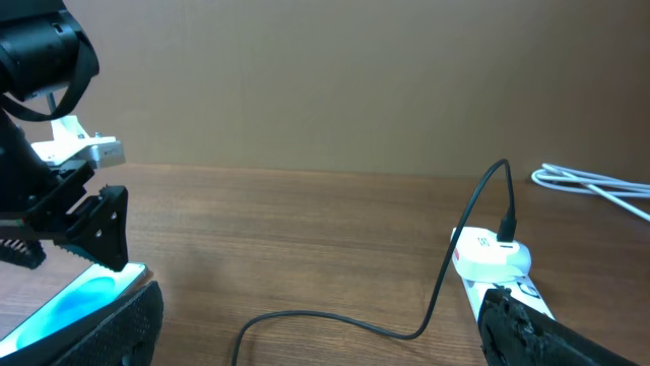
Operator: Does the end effector need a leftward or rightward shift to align with the phone at 100,284? Tell me briefly.
Robot: Left for the phone at 100,284.
Operator: Compute the distance along the gripper's forward axis from the finger tips to the phone at 100,284. (in m) Tell me briefly.
Robot: The phone at 100,284: 0.201m.
